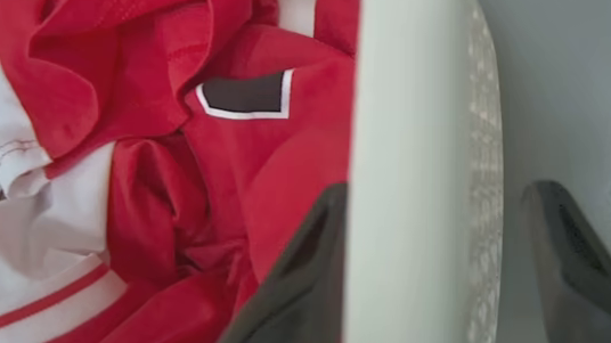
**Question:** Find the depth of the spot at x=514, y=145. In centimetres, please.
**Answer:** 19.1 cm

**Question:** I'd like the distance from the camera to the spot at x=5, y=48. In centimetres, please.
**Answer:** 22.4 cm

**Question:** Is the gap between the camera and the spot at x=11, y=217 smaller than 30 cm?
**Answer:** yes

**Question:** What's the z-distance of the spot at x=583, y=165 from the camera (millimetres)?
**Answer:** 180 mm

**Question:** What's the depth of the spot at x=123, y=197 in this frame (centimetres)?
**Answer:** 21.7 cm

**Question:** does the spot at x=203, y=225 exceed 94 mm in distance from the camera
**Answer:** yes

